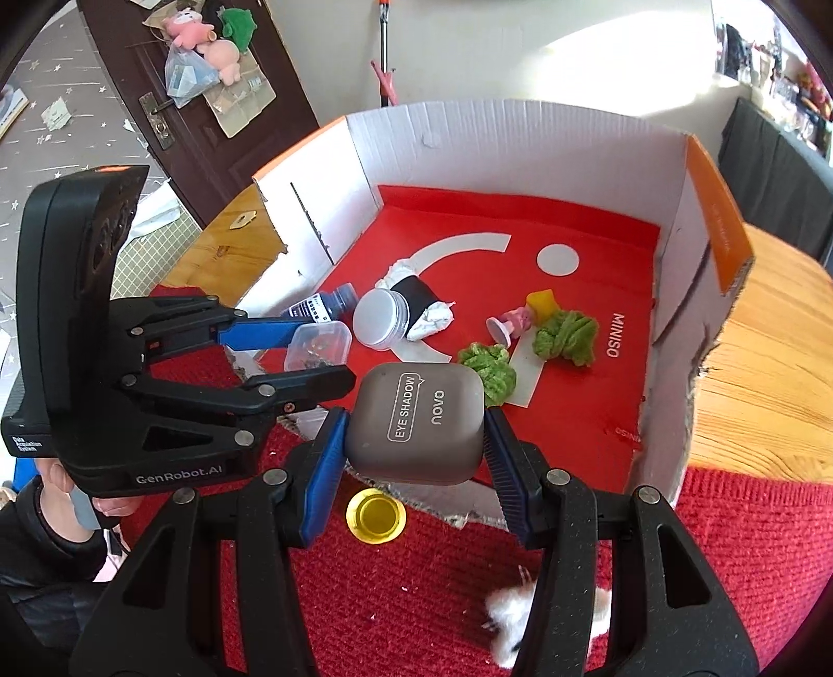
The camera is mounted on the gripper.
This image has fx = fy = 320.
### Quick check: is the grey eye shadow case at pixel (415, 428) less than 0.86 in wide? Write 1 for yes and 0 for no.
0

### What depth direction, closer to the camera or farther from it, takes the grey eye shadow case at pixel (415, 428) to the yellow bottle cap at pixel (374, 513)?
farther

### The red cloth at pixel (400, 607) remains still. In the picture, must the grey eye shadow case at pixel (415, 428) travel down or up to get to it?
down

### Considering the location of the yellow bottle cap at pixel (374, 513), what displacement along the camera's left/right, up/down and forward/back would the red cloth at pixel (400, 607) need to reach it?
1 in to the left / 2 in up / 1 in forward

